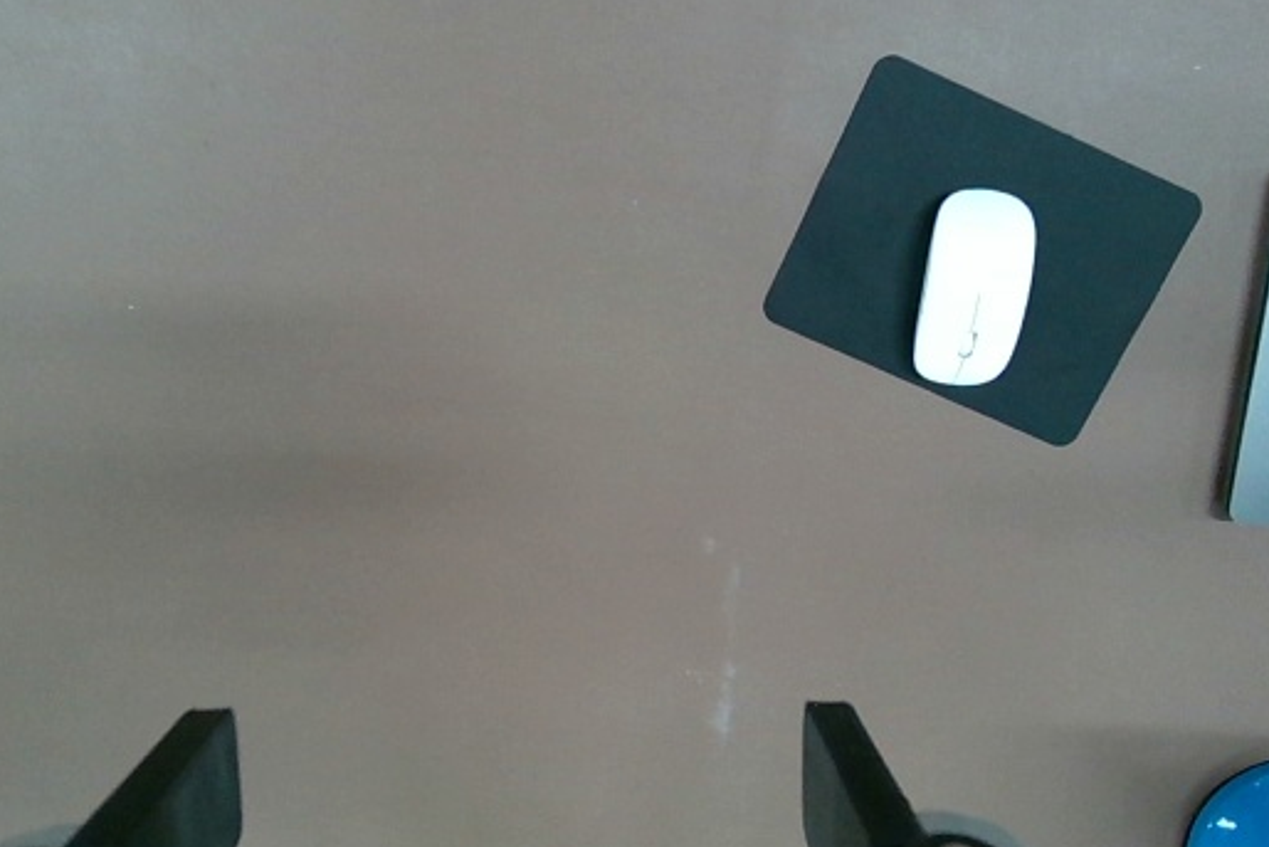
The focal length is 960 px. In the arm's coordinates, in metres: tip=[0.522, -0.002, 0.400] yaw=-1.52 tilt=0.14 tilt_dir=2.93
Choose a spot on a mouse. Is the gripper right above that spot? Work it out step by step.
Mouse: at (986, 233)
Going straight down, the gripper lands at: (593, 311)
Error right in the picture ≈ 0.218 m
Error up in the picture ≈ 0.046 m
Picture right, in the arm's axes = (cos(yaw), sin(yaw)) = (cos(-1.52), sin(-1.52)) = (0.051, -0.999)
Picture up, in the arm's axes = (-sin(yaw), cos(yaw)) = (0.999, 0.051)
Move = error right * picture right + error up * picture up = 0.218 * (0.051, -0.999) + 0.046 * (0.999, 0.051) = (0.057, -0.215) m
Goal = tip + move = (0.522, -0.002) + (0.057, -0.215) = (0.579, -0.217) m
Distance to move = sqrt(0.057^2 + (-0.215)^2) = 0.222 m
Lined up (within 0.02 m)? 0.222 >= 0.02, so no
